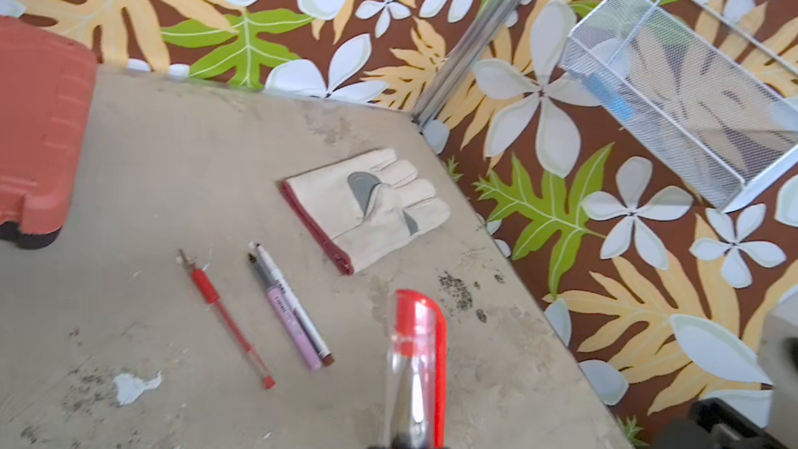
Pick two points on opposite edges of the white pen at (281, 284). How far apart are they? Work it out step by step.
Actual size ≈ 13.3 cm
Opposite edges: (254, 242), (331, 364)
Apparent size = sqrt((331 - 254)^2 + (364 - 242)^2) = 144 px
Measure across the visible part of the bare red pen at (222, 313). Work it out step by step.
Actual size ≈ 13.8 cm
Opposite edges: (182, 250), (271, 388)
Apparent size = sqrt((271 - 182)^2 + (388 - 250)^2) = 164 px
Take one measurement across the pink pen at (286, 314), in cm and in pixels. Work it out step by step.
Actual size ≈ 11.8 cm
Opposite edges: (253, 255), (316, 369)
Apparent size = sqrt((316 - 253)^2 + (369 - 255)^2) = 130 px
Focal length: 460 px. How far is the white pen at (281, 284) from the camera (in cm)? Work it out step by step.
Depth = focal length * actual size / apparent size = 460 * 13.3 / 144 = 42.5 cm
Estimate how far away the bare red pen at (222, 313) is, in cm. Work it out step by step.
Depth = focal length * actual size / apparent size = 460 * 13.8 / 164 = 38.7 cm
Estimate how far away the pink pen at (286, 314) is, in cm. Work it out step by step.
Depth = focal length * actual size / apparent size = 460 * 11.8 / 130 = 41.8 cm
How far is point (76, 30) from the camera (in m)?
0.481
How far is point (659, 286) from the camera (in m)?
0.653
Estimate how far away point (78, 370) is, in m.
0.309
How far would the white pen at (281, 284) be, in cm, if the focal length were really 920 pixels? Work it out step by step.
Depth = focal length * actual size / apparent size = 920 * 13.3 / 144 = 85.0 cm
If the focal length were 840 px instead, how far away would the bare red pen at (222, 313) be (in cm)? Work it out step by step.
Depth = focal length * actual size / apparent size = 840 * 13.8 / 164 = 70.7 cm
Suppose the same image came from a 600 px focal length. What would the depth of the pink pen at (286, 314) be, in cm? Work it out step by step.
Depth = focal length * actual size / apparent size = 600 * 11.8 / 130 = 54.5 cm
